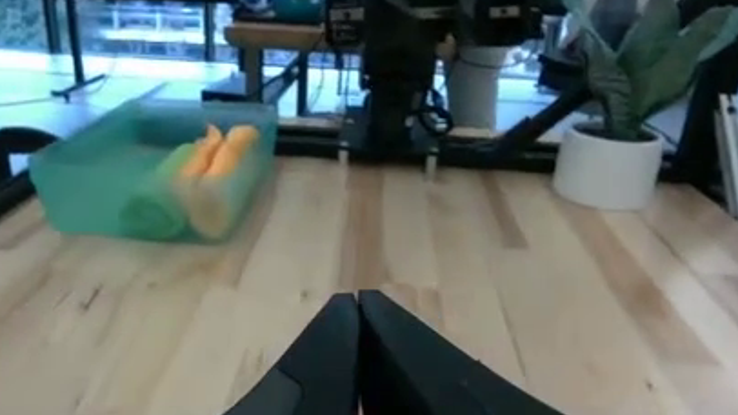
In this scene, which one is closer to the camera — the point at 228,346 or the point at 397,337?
the point at 397,337

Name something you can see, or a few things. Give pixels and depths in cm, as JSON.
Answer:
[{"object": "orange roll", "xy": [215, 161], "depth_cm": 52.9}, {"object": "green roll", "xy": [151, 210], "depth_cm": 48.3}]

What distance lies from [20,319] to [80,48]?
364.0 centimetres

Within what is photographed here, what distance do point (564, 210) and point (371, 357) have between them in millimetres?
604

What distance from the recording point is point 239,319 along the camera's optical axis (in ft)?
1.330

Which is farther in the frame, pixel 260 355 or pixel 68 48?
pixel 68 48

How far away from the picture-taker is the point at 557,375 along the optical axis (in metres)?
0.392

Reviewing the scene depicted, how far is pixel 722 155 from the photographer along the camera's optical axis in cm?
68.9

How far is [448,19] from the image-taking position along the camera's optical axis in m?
0.551

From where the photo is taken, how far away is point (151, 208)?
482 mm

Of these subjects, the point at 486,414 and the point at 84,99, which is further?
the point at 84,99

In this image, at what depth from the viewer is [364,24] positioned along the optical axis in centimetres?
55.8

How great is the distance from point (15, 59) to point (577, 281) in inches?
166.87

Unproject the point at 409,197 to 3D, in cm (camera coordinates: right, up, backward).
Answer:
(4.2, 1.0, -64.7)

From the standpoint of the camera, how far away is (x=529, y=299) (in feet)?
1.560

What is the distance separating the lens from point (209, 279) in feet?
1.479

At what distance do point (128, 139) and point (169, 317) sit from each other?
0.339 meters

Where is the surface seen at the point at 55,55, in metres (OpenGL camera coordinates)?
(-2.089, 1.014, -3.700)
